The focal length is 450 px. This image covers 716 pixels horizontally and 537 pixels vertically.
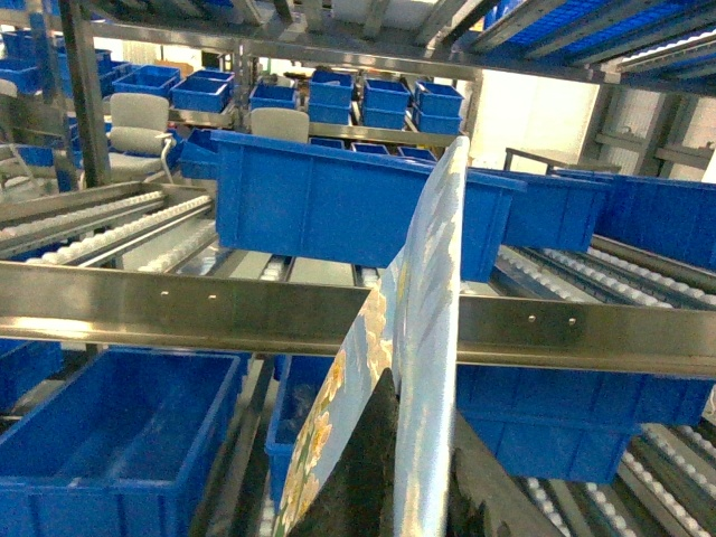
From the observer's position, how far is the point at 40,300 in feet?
1.86

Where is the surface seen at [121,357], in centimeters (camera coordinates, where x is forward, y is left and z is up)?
(115.2, 63.1, -20.5)

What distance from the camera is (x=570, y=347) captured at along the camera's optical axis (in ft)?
2.11

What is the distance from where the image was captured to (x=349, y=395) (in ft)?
0.47

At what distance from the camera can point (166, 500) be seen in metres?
0.76

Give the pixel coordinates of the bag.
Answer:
[432,291]

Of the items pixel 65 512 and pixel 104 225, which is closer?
pixel 65 512

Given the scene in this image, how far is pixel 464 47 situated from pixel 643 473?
120.2 cm

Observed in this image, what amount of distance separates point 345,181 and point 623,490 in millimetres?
1022

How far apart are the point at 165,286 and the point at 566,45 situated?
3.508ft

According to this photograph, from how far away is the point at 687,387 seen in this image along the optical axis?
3.288 ft

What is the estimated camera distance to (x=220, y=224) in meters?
0.69

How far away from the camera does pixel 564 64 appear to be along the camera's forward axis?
1.26 meters

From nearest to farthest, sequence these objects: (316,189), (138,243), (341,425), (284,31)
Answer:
(341,425) → (316,189) → (138,243) → (284,31)

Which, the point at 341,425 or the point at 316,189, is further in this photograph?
the point at 316,189

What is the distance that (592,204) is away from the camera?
99.3 centimetres

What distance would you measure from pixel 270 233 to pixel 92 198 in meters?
0.70

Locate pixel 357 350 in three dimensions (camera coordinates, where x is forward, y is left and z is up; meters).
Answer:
(0.147, 0.003, -0.024)
